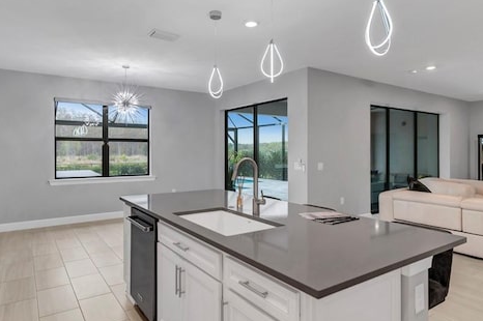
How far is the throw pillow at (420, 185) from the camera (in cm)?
461.3
